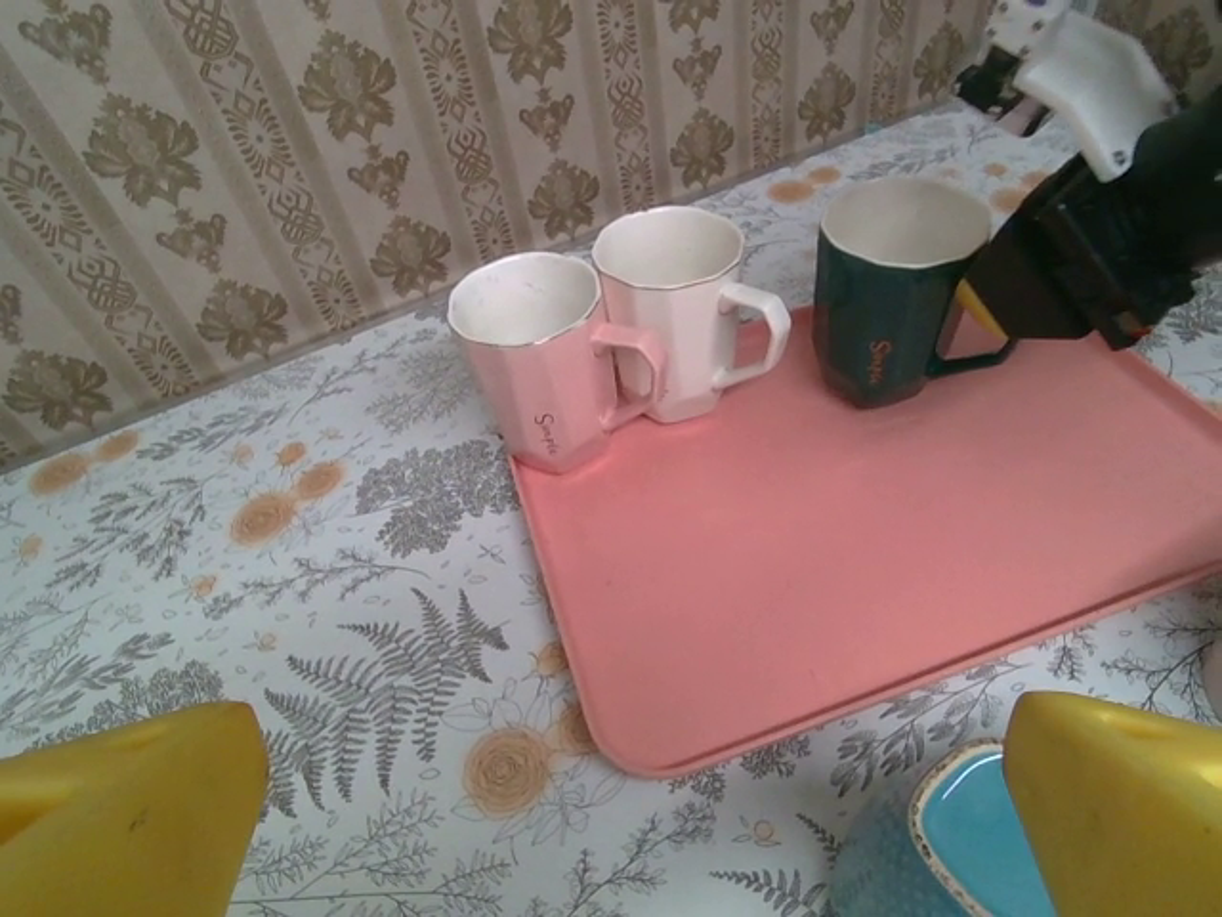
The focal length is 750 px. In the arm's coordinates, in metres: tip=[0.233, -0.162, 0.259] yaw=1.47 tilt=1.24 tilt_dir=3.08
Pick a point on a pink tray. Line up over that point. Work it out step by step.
Pink tray: pixel (820, 556)
Spot straight below the gripper: below the picture
Gap right in the picture ≈ 0.077 m
Gap up in the picture ≈ 0.199 m
Picture right, in the arm's axes = (cos(yaw), sin(yaw)) = (cos(1.47), sin(1.47)) = (0.101, 0.995)
Picture up, in the arm's axes = (-sin(yaw), cos(yaw)) = (-0.995, 0.101)
Move = gap right × picture right + gap up × picture up = 0.077 × (0.101, 0.995) + 0.199 × (-0.995, 0.101) = (-0.190, 0.097) m
Target = tip + move = (0.233, -0.162) + (-0.190, 0.097) = (0.043, -0.065) m
Distance to move = √((-0.190)² + 0.097²) = 0.213 m
Lined up to begin with (within 0.02 m)? 0.213 ≥ 0.02, so no
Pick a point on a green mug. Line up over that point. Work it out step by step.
Green mug: pixel (881, 287)
Spot straight below the gripper: below the picture
Gap right in the picture ≈ 0.117 m
Gap up in the picture ≈ 0.283 m
Picture right, in the arm's axes = (cos(yaw), sin(yaw)) = (cos(1.47), sin(1.47)) = (0.101, 0.995)
Picture up, in the arm's axes = (-sin(yaw), cos(yaw)) = (-0.995, 0.101)
Move = gap right × picture right + gap up × picture up = 0.117 × (0.101, 0.995) + 0.283 × (-0.995, 0.101) = (-0.270, 0.145) m
Target = tip + move = (0.233, -0.162) + (-0.270, 0.145) = (-0.037, -0.017) m
Distance to move = √((-0.270)² + 0.145²) = 0.306 m
Lined up to begin with (within 0.02 m)? 0.306 ≥ 0.02, so no
